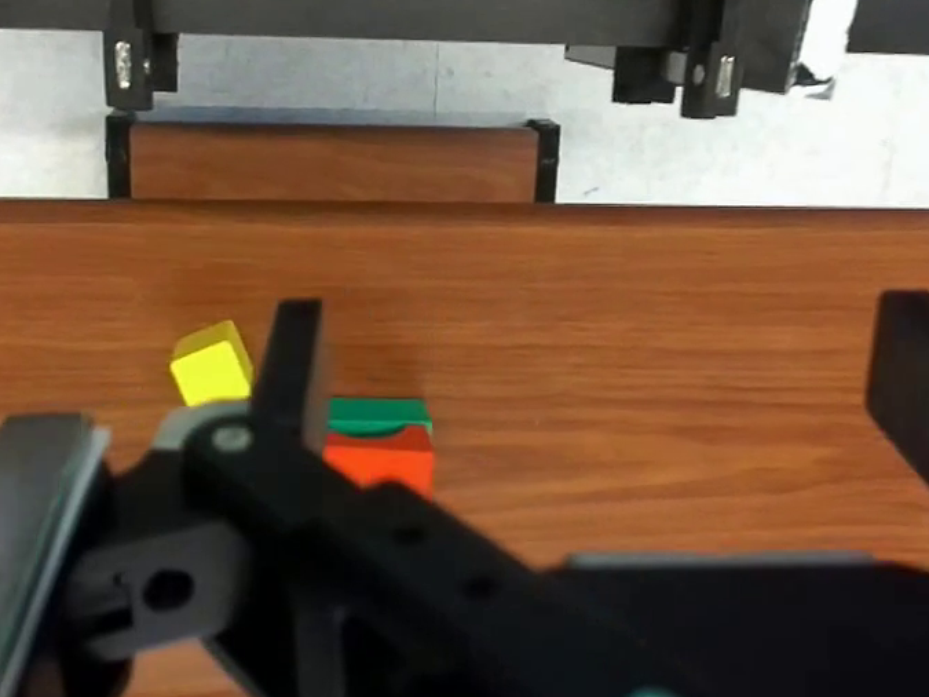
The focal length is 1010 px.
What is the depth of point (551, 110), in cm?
122.1
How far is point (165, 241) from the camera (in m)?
0.467
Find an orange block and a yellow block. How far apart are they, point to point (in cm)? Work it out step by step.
Orange block: pixel (380, 458), depth ≈ 44.3 cm
Yellow block: pixel (208, 365), depth ≈ 44.7 cm
Gap across the image ≈ 8.6 cm
Depth gap = 44.7 - 44.3 = 0.4 cm
Distance = √(gap across the image² + depth gap²) = √(8.6² + 0.4²) = 8.6 cm
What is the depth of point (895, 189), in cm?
131.2
